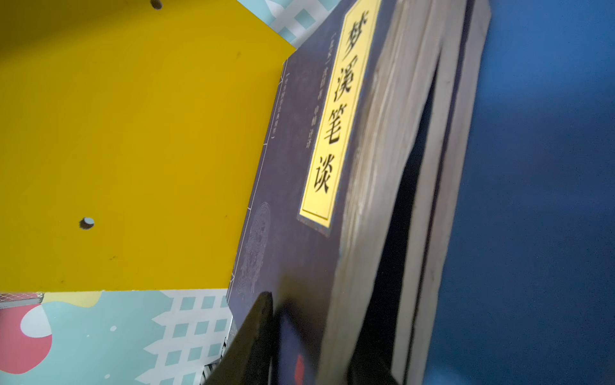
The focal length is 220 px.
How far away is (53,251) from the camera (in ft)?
0.38

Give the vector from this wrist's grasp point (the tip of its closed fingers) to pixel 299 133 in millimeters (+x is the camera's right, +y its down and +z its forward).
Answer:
(-2, -78, 23)

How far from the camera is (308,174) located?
98 mm

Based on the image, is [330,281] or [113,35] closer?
[330,281]

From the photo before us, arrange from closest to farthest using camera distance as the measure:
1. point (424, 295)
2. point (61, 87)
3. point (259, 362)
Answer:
point (259, 362) < point (424, 295) < point (61, 87)

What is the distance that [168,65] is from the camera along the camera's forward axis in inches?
5.50

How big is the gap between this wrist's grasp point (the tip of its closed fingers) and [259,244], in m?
0.05

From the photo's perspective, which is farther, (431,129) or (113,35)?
(113,35)

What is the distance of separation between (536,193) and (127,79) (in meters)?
0.21

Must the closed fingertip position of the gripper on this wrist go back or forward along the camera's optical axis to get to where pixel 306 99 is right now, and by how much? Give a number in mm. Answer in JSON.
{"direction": "forward", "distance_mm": 25}

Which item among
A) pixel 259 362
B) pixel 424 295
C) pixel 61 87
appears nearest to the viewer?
pixel 259 362

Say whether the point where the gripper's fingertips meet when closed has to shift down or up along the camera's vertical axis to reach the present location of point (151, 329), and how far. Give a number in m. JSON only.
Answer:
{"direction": "down", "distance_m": 0.256}

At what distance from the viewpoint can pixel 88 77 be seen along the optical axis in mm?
118

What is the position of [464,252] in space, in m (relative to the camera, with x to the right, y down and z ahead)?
(0.069, 0.026, 0.091)

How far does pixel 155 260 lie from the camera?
5.69 inches

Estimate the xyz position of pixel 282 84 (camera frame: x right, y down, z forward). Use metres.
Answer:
(-0.016, -0.078, 0.176)

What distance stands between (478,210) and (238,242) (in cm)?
15.8

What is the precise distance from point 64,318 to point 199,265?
1.582 ft

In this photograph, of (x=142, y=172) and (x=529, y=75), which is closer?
(x=529, y=75)

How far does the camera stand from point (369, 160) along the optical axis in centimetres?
6.5

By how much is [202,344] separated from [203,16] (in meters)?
0.68

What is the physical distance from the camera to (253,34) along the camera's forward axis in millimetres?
172

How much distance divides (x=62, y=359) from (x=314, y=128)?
2.120ft

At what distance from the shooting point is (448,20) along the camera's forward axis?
76 millimetres

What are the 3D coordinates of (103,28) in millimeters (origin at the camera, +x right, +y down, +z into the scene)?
(-111, -82, 120)

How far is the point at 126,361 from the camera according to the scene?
468mm

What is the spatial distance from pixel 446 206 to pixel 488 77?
0.194ft
